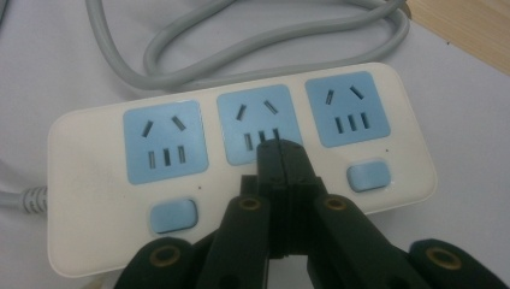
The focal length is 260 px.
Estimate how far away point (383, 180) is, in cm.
11.2
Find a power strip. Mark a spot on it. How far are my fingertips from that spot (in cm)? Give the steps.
Where the fingertips would meet: pixel (275, 159), depth: about 11.2 cm
Power strip: pixel (150, 157), depth: about 11.1 cm
Ahead = object depth - fingertip depth = 11.1 - 11.2 = -0.1 cm
Right of the fingertips: about -5.3 cm
Down from the fingertips: about -0.1 cm
Total distance = sqrt(ahead^2 + right^2 + down^2) = sqrt((-0.1)^2 + (-5.3)^2 + (-0.1)^2) = 5.3 cm
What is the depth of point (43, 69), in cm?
15.2
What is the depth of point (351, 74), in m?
0.127
